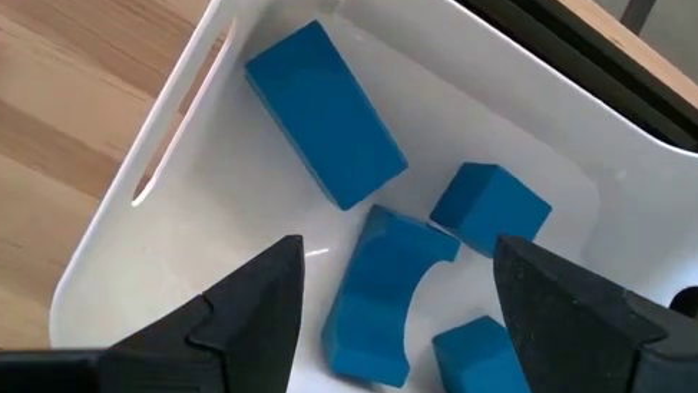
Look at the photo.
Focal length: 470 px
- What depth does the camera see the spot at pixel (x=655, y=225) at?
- 19.4 centimeters.
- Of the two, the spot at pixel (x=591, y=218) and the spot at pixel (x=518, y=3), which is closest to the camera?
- The spot at pixel (x=518, y=3).
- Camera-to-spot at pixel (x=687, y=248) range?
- 18.0 centimeters.
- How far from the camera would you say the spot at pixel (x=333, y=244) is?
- 19.8 centimeters.
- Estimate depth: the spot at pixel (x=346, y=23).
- 18.4 centimeters.
